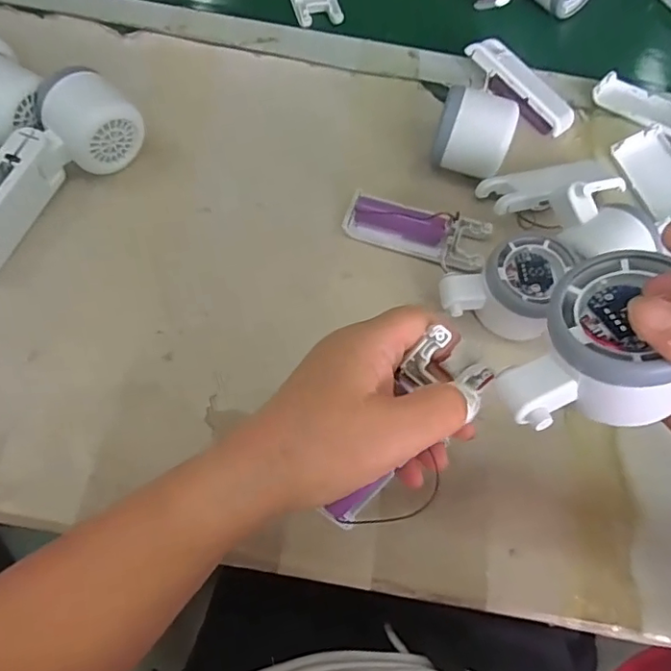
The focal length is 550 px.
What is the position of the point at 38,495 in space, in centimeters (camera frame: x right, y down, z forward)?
(-17.4, 9.4, 31.7)

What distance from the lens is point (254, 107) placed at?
45.4 centimetres

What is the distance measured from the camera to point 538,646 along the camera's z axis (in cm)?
42.2

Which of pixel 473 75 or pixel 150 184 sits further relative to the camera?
pixel 473 75

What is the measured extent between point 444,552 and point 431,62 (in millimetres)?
404

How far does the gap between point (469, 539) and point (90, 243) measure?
12.71 inches

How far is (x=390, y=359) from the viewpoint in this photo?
0.760 ft

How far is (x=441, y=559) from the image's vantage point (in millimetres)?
329

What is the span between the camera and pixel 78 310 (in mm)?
366

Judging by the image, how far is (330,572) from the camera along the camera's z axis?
12.58 inches

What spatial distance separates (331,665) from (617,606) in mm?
189

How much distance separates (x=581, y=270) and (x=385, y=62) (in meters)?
0.34

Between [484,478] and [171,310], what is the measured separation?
23.3 cm

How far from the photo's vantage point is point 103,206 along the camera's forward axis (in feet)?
1.34

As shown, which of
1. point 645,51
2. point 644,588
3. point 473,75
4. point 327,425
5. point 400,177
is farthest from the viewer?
point 645,51

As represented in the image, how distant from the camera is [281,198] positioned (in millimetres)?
425

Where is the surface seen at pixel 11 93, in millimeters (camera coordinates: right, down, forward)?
(-229, -171, 385)

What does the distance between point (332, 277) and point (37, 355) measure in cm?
20.7

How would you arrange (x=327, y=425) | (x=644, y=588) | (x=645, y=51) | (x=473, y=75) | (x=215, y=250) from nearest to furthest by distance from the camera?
1. (x=327, y=425)
2. (x=644, y=588)
3. (x=215, y=250)
4. (x=473, y=75)
5. (x=645, y=51)

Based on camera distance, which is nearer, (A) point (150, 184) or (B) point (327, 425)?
(B) point (327, 425)

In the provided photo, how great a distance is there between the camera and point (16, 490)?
317 millimetres

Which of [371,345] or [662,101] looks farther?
[662,101]

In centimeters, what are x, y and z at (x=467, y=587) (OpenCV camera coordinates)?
(7.7, 14.8, 32.3)
